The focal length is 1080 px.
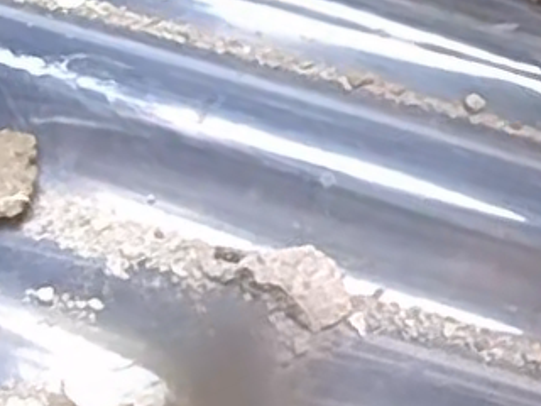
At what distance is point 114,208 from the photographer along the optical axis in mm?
331

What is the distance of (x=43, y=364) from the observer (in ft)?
0.974

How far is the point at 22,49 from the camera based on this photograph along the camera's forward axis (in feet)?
1.114

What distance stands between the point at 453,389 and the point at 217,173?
0.094 meters

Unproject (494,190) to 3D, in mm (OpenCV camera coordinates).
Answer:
(68, -4, 335)

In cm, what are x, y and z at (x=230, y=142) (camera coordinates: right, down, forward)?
(-1.2, -1.9, 33.3)

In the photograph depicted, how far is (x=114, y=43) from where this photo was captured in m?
0.357

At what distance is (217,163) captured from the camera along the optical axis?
332mm

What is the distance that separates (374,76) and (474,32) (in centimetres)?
3.9

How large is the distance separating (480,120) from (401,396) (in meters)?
0.104

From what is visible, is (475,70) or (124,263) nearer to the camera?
(124,263)

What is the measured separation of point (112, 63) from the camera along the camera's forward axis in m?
0.339

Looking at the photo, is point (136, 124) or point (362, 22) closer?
point (136, 124)

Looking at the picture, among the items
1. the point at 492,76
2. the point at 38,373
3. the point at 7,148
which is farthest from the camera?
the point at 492,76

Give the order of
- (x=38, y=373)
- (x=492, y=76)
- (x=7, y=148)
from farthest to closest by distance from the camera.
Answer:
(x=492, y=76) → (x=7, y=148) → (x=38, y=373)

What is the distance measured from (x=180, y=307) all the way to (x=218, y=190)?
4.0 centimetres

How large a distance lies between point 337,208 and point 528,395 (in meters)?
0.075

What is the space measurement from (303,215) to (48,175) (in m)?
0.080

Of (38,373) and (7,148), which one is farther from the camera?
(7,148)

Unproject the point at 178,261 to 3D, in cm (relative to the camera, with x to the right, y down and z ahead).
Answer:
(-2.8, 1.7, 32.3)

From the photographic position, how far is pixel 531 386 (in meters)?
0.315

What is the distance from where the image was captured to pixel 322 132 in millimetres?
337

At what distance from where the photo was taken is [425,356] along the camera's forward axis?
31.6cm
